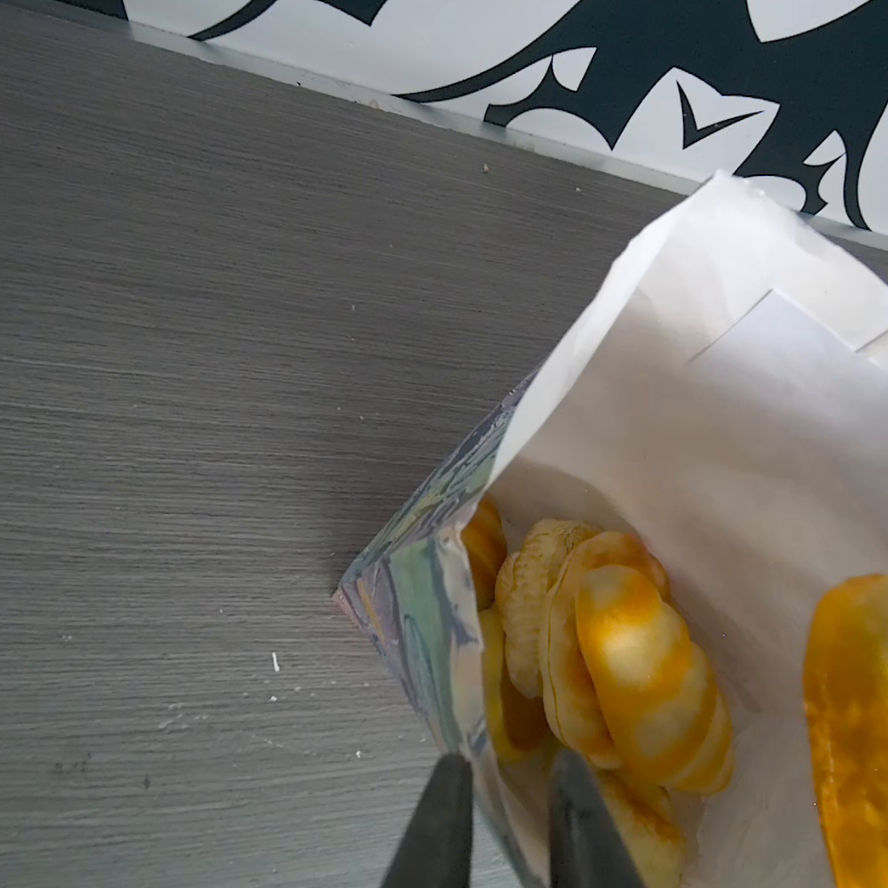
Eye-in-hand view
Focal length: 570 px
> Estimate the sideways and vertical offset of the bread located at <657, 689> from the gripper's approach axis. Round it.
right by 0.06 metres, down by 0.07 metres
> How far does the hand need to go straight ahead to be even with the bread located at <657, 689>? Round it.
0.09 metres
